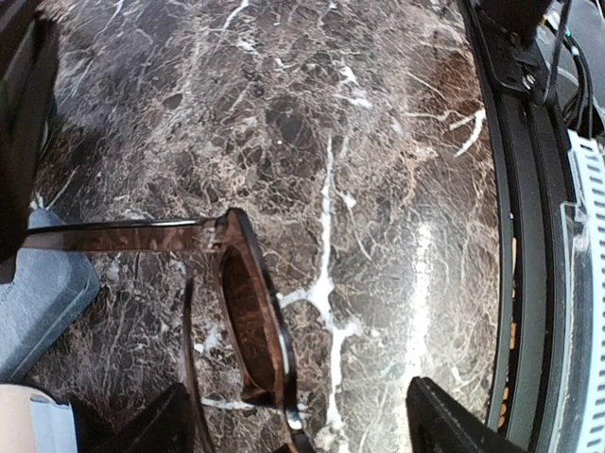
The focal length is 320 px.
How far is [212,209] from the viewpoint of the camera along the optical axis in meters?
0.196

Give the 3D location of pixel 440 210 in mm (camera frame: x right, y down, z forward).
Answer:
(91, -11, 189)

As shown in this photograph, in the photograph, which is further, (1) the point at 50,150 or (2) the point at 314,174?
(1) the point at 50,150

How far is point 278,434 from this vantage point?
0.155 metres

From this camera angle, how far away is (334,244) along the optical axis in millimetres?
186

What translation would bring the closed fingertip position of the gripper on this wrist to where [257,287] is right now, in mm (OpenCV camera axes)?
(-13, -36, 4)

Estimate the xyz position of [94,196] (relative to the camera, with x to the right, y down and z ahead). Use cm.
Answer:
(-14.6, -2.3, 20.5)

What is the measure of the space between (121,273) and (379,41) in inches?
10.43

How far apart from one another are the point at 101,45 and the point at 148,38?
6.1 cm

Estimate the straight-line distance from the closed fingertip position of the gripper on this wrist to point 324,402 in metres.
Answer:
0.080

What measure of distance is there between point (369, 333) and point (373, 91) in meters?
0.166

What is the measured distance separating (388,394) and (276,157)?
159 mm

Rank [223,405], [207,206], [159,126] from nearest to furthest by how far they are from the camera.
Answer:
[223,405] < [207,206] < [159,126]

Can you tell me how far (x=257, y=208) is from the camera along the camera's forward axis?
19.5 cm

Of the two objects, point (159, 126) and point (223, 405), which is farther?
point (159, 126)

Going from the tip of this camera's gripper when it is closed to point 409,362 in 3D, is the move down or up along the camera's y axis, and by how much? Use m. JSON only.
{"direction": "down", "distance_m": 0.022}

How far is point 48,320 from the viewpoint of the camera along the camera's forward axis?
0.154 metres

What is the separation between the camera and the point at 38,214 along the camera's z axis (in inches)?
6.57

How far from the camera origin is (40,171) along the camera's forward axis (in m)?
0.217

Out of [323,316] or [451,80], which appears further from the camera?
[451,80]

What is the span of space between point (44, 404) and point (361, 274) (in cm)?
22.0

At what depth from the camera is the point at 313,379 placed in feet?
0.538

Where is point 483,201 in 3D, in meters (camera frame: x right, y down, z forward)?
(0.124, -0.017, 0.189)

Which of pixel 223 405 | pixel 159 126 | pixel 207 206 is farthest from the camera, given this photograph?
pixel 159 126

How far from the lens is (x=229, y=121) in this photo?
0.216 m

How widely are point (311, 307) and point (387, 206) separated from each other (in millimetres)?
75

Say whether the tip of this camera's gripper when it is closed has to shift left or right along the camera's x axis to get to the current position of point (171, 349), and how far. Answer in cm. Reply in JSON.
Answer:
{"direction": "left", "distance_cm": 7.4}
